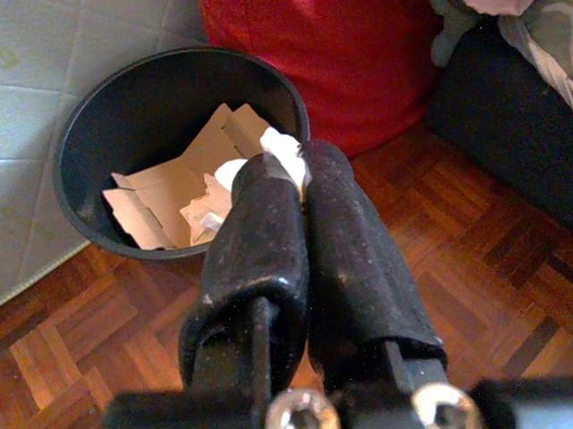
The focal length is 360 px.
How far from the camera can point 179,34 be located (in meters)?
0.508

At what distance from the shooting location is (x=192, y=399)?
0.047m

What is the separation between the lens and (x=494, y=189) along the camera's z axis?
0.657 m

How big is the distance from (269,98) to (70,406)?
53.3 cm

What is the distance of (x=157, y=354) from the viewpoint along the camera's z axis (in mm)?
555

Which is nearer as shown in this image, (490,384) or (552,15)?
(490,384)

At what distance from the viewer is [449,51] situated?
1.918ft

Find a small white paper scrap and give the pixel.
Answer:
(284, 150)

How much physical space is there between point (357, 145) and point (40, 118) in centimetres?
49.5

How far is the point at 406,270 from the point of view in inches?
2.52

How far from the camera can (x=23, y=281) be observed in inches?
24.91

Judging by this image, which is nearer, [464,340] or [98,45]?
[98,45]

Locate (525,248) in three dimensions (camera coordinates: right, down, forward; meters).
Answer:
(0.408, 0.064, 0.606)

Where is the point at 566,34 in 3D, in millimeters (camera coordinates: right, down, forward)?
(331, -208, 423)

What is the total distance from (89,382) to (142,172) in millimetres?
328

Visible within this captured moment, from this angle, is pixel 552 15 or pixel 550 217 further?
pixel 550 217

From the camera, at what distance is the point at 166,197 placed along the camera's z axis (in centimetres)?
53.4

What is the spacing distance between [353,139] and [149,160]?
1.147 feet
